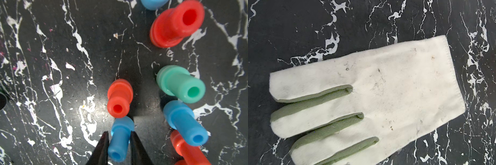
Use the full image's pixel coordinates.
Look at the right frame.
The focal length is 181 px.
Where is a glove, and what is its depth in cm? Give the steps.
Location: (370, 94)
Edge pixels: (276, 135), (459, 88)
Size in the image = √((459 - 276)² + (135 - 88)²) = 189 px
Physical size ≈ 25.7 cm
Distance from the camera = focal length · physical size / size in the image = 181 · 25.7 / 189 = 24.6 cm
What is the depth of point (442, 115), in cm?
28.5
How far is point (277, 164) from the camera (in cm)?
19.2
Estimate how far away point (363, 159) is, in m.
0.223
